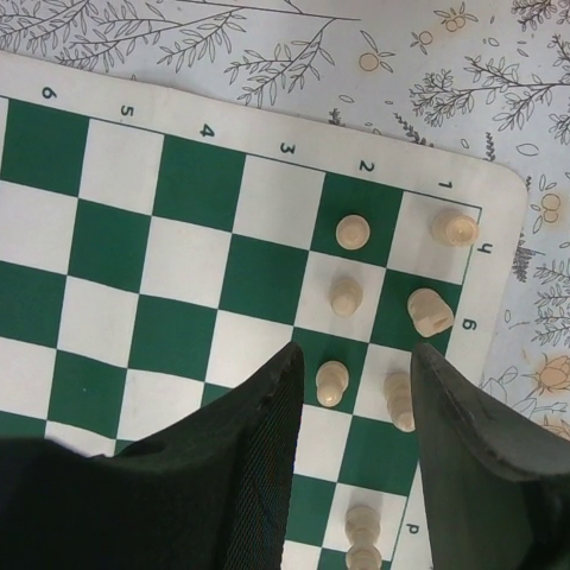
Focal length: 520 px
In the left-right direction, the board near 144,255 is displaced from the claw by ten centimetres to the left.
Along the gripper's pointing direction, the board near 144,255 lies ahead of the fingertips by eight centimetres.
